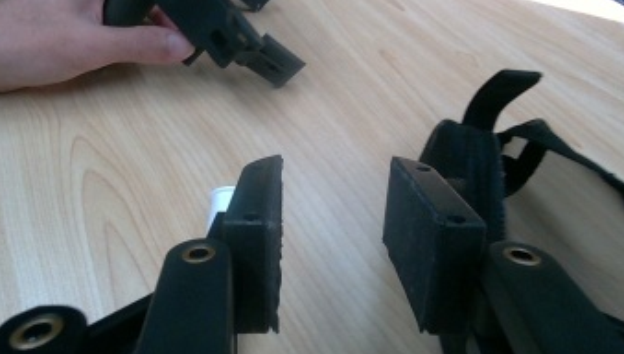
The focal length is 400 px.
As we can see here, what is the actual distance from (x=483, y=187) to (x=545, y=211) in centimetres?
9.3

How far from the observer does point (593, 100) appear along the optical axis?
0.301 meters

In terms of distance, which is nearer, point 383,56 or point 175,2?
point 175,2

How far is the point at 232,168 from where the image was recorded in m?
0.235

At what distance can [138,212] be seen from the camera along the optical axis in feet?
0.699

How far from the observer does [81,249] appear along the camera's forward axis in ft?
0.649

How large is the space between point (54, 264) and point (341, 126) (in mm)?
180

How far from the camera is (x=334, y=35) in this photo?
0.319 meters

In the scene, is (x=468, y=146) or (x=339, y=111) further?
(x=339, y=111)

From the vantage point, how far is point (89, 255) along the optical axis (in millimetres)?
197

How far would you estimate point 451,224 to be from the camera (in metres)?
0.074

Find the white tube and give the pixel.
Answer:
(219, 201)

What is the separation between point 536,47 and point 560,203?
0.613 ft

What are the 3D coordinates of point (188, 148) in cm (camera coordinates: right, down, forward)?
(-7.5, -1.7, 24.1)

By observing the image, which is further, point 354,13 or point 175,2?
point 354,13

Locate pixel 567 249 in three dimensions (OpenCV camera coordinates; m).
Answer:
(0.135, 0.038, 0.215)

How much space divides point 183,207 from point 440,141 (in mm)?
137

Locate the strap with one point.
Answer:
(468, 150)

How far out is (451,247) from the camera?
7.5 cm
